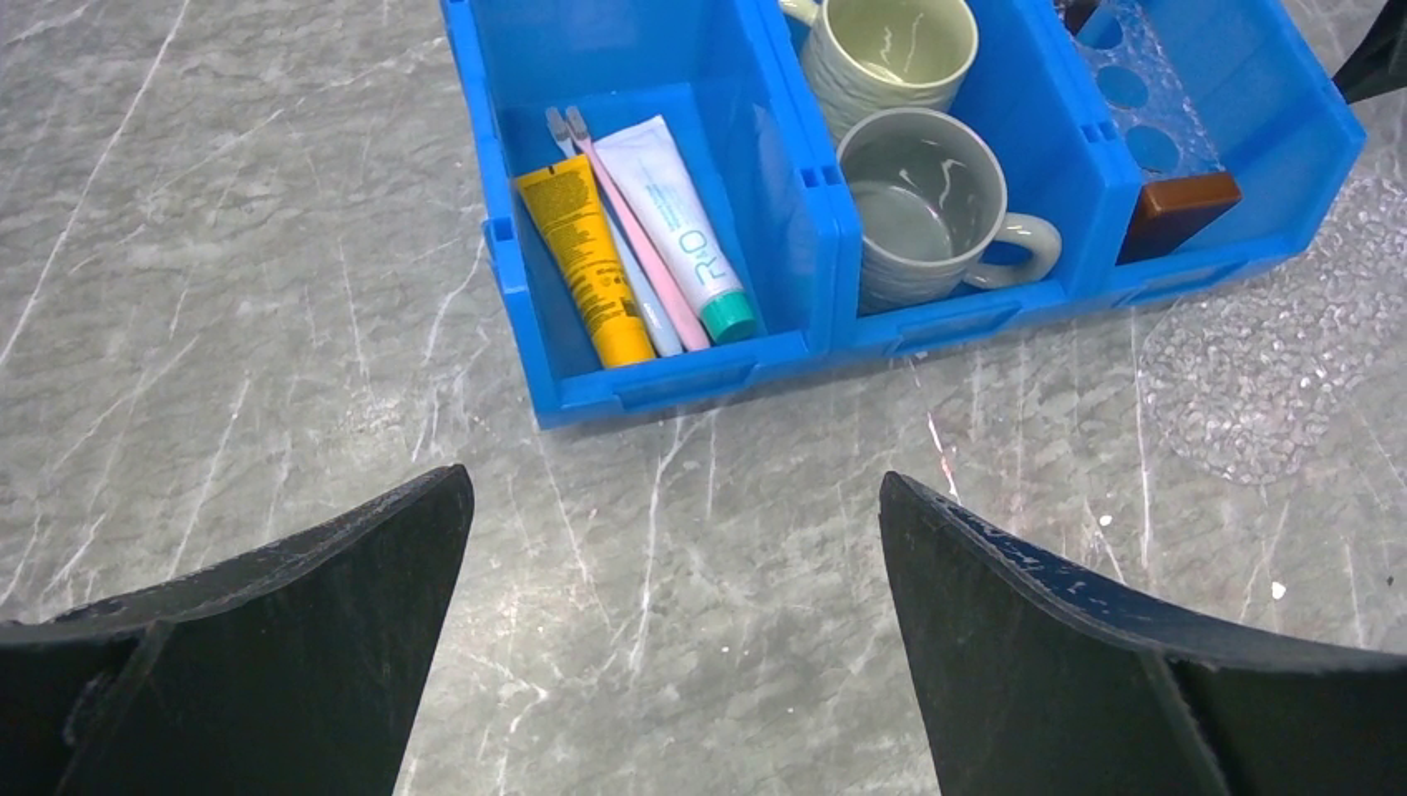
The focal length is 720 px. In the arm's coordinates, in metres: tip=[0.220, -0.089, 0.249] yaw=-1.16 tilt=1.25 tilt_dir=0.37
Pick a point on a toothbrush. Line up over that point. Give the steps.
Toothbrush: pixel (657, 319)
Spot straight below the gripper: (632, 597)
Error right in the image: about 0.007 m
Error up in the image: about 0.152 m
Image right, in the arm's axes = (cos(yaw), sin(yaw)) = (cos(-1.16), sin(-1.16)) = (0.399, -0.917)
Image up, in the arm's axes = (-sin(yaw), cos(yaw)) = (0.917, 0.399)
Move = error right * image right + error up * image up = 0.007 * (0.399, -0.917) + 0.152 * (0.917, 0.399) = (0.142, 0.054) m
Target = tip + move = (0.220, -0.089) + (0.142, 0.054) = (0.362, -0.035) m
Length of the move = sqrt(0.142^2 + 0.054^2) = 0.152 m
Lined up before moving (within 0.02 m)? 0.152 >= 0.02, so no
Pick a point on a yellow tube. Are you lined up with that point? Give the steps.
Yellow tube: pixel (559, 189)
Spot straight below the gripper: (632, 597)
Error right in the image: about -0.053 m
Error up in the image: about 0.230 m
Image right, in the arm's axes = (cos(yaw), sin(yaw)) = (cos(-1.16), sin(-1.16)) = (0.399, -0.917)
Image up, in the arm's axes = (-sin(yaw), cos(yaw)) = (0.917, 0.399)
Move = error right * image right + error up * image up = -0.053 * (0.399, -0.917) + 0.230 * (0.917, 0.399) = (0.190, 0.140) m
Target = tip + move = (0.220, -0.089) + (0.190, 0.140) = (0.410, 0.051) m
Length of the move = sqrt(0.190^2 + 0.140^2) = 0.236 m
Lined up (within 0.02 m)? 0.236 >= 0.02, so no
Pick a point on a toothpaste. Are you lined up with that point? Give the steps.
Toothpaste: pixel (637, 150)
Spot straight below the gripper: (632, 597)
Error right in the image: about -0.009 m
Error up in the image: about 0.263 m
Image right, in the arm's axes = (cos(yaw), sin(yaw)) = (cos(-1.16), sin(-1.16)) = (0.399, -0.917)
Image up, in the arm's axes = (-sin(yaw), cos(yaw)) = (0.917, 0.399)
Move = error right * image right + error up * image up = -0.009 * (0.399, -0.917) + 0.263 * (0.917, 0.399) = (0.238, 0.113) m
Target = tip + move = (0.220, -0.089) + (0.238, 0.113) = (0.458, 0.024) m
Length of the move = sqrt(0.238^2 + 0.113^2) = 0.263 m
Lined up (within 0.02 m)? 0.263 >= 0.02, so no
